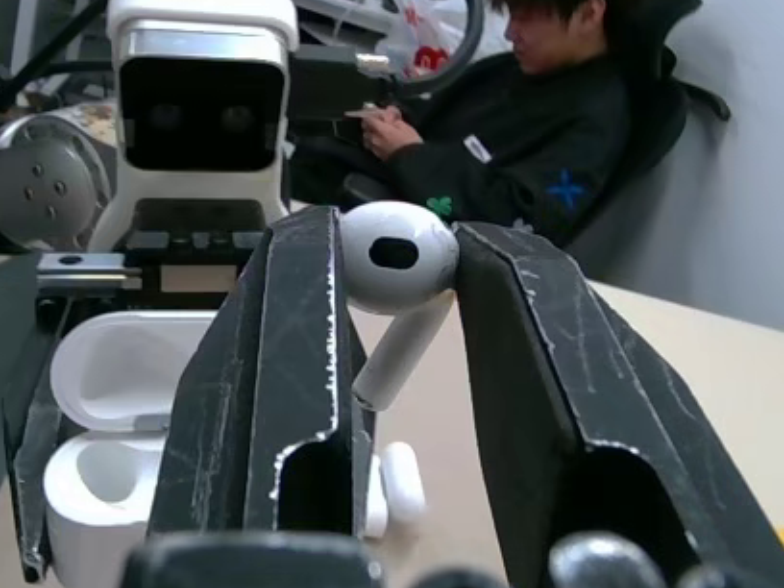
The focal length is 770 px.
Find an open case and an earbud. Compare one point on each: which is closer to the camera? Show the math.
Open case: pixel (127, 441), depth ≈ 13.1 cm
Earbud: pixel (394, 266), depth ≈ 10.0 cm
Compare the depths: 10.0 < 13.1
Closer: earbud
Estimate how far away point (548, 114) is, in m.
1.106
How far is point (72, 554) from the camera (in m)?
0.124
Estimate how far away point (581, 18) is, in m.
1.117
